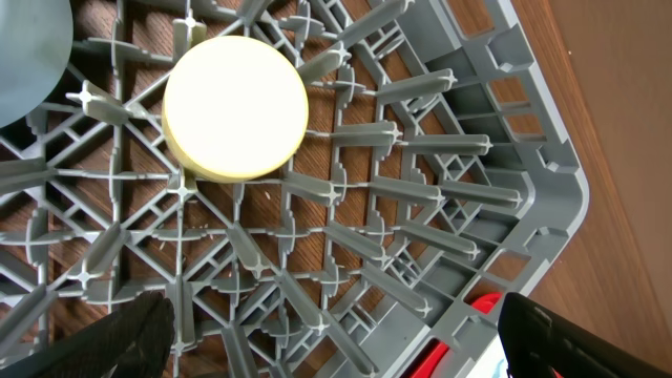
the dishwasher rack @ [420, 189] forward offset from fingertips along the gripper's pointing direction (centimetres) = 13.2
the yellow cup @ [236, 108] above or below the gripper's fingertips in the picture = above
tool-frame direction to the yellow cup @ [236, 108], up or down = up
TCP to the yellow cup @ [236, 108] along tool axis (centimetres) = 6.4
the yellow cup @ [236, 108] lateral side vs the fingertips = left
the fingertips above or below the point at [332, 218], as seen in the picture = below
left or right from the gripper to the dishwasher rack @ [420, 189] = right
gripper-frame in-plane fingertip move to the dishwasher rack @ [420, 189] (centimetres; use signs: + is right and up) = [5.6, -2.6]
